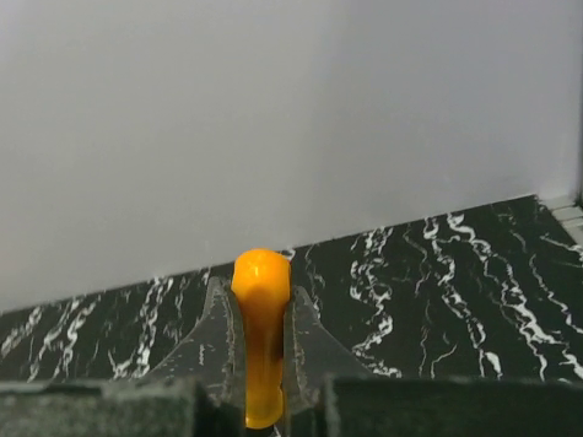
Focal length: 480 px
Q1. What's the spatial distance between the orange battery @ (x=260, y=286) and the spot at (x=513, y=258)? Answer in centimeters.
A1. Around 56.9 cm, point to point.

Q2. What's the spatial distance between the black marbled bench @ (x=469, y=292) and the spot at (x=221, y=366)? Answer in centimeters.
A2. Around 54.6 cm, point to point.

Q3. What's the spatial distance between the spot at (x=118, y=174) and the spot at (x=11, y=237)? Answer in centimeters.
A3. Around 22.8 cm, point to point.

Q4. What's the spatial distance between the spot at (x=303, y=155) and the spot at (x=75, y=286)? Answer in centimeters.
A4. Around 46.3 cm, point to point.

